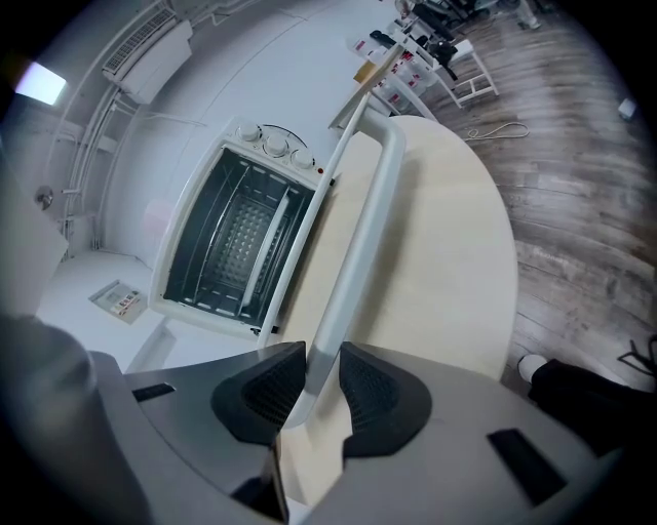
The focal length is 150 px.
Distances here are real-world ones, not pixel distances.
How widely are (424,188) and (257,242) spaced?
50.5 cm

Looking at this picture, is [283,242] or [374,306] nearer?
[374,306]

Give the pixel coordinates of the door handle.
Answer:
(354, 246)

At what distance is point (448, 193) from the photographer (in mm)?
89

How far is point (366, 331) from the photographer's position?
0.117 m

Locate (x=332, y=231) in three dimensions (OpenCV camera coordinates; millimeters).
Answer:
(10, -58, 251)

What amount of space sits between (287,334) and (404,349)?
0.226m

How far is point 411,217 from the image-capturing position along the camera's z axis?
11.6 centimetres

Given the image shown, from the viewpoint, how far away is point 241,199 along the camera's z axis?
461 mm

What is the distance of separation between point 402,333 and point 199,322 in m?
0.332

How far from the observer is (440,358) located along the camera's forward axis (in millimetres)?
64

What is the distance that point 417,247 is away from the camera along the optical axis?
0.336 feet

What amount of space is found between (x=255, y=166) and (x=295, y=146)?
9.6cm

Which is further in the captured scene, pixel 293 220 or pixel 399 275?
pixel 293 220

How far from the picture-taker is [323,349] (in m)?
0.101

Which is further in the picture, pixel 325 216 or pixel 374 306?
pixel 325 216

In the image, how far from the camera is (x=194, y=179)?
0.692 ft

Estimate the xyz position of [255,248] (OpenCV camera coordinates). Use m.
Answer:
(-0.242, -0.060, 0.499)
